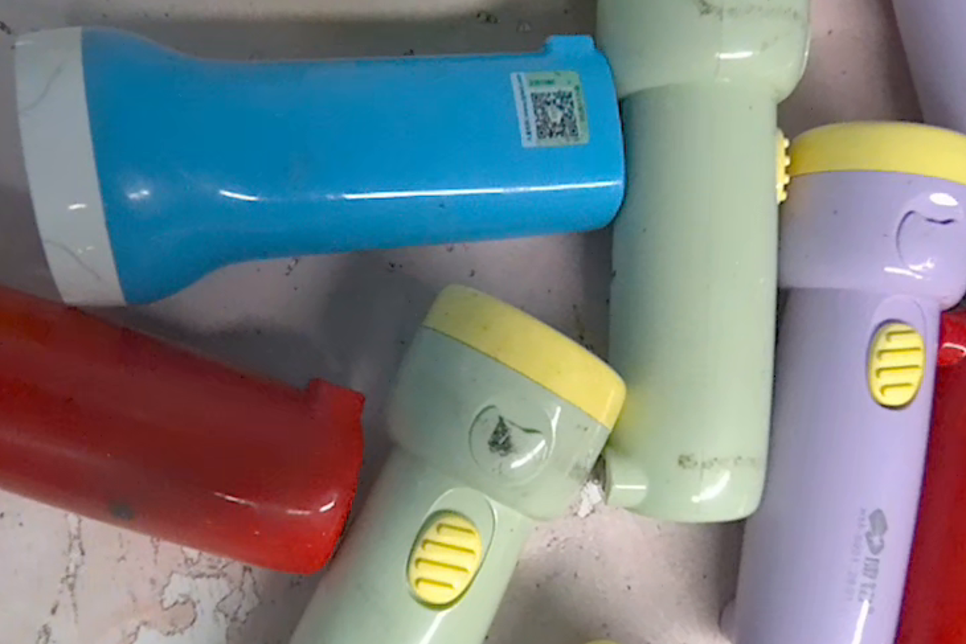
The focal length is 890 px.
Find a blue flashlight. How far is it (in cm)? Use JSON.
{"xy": [316, 163], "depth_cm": 17.1}
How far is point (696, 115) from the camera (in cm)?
18.6
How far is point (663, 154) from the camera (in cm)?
18.9
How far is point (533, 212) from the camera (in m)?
0.188
